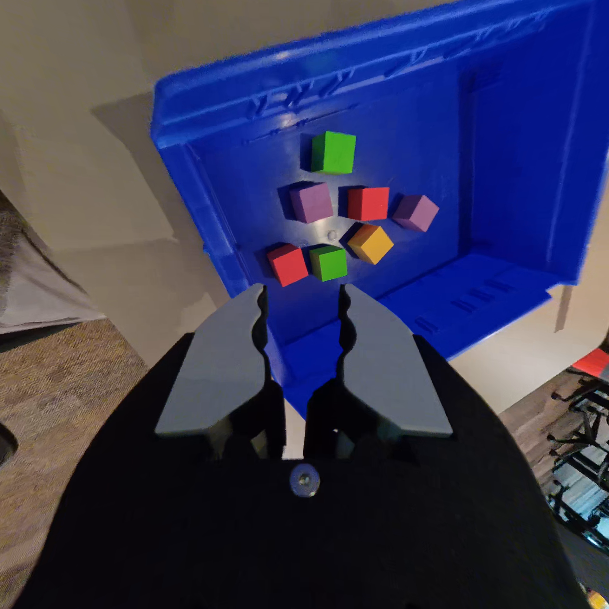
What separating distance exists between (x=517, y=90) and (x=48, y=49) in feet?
1.089

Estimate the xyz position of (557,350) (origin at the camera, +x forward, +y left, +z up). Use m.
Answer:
(0.501, -0.496, -0.090)

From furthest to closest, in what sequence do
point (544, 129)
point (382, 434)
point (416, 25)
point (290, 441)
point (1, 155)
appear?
point (290, 441) > point (544, 129) > point (1, 155) > point (416, 25) > point (382, 434)

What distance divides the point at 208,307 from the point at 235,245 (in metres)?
0.062

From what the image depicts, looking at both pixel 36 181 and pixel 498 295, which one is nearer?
pixel 36 181

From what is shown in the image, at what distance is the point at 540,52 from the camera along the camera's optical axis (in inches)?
7.57

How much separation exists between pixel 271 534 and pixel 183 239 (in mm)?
204

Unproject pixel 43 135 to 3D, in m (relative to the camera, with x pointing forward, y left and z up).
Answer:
(0.155, 0.159, 0.103)

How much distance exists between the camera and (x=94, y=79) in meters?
0.154

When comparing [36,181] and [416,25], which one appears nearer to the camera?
[416,25]

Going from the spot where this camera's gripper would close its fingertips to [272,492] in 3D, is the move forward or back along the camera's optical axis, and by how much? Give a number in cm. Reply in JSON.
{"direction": "back", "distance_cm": 9.6}

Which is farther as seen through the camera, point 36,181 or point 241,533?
point 36,181

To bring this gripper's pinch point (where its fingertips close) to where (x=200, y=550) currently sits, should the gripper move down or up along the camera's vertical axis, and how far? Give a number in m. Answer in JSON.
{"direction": "down", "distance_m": 0.048}

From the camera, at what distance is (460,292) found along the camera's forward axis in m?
0.268

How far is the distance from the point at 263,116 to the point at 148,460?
0.567ft

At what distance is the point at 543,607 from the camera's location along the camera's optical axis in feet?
0.120

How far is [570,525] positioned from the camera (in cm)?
305.4

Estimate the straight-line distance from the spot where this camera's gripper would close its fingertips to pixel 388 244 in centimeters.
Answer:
13.1

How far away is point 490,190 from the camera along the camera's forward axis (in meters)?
0.266

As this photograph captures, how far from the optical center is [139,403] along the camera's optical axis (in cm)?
6.8

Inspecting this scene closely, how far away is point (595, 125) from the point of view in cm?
18.7

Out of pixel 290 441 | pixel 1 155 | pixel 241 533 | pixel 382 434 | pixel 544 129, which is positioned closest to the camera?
pixel 241 533

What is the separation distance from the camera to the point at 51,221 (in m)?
0.171

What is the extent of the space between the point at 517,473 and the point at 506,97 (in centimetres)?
30.2

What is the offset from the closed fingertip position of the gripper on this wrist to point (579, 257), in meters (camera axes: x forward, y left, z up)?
(0.084, -0.246, 0.034)

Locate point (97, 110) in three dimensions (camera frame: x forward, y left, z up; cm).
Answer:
(15.9, 12.9, 12.1)

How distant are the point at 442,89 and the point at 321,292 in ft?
0.696
